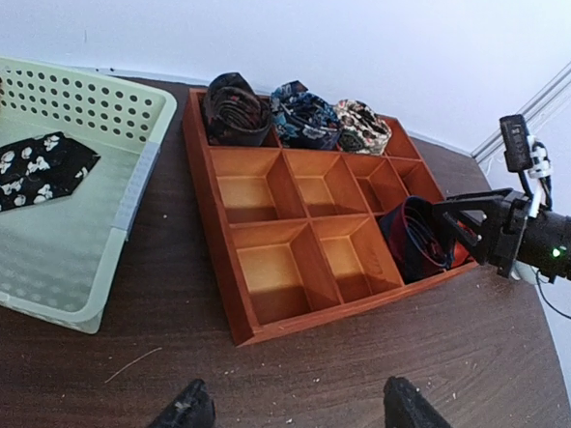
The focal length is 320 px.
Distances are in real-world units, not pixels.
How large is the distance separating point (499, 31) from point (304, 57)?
36.6 cm

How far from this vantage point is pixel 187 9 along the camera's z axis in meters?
0.35

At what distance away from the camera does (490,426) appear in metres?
0.31

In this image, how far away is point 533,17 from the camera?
15.94 inches

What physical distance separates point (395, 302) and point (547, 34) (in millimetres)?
615

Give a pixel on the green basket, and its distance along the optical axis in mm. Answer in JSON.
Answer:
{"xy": [95, 103], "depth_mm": 267}

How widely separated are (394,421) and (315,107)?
1.222ft

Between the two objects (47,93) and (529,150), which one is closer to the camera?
(529,150)

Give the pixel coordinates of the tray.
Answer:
(269, 321)

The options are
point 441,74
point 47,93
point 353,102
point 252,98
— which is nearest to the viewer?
point 47,93

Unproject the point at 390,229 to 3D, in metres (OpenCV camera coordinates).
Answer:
(0.110, 0.016, 0.328)

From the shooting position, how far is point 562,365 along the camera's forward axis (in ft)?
1.51

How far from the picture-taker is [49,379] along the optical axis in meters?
0.18

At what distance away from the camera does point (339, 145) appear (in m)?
0.40

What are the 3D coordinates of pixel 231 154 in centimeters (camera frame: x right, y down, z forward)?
(-5.4, -6.0, 31.8)

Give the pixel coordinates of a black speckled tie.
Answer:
(31,172)

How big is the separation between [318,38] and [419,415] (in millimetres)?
478

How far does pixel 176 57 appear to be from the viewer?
40.9cm

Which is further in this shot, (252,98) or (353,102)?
(353,102)

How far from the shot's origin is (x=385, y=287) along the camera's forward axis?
32.9 cm
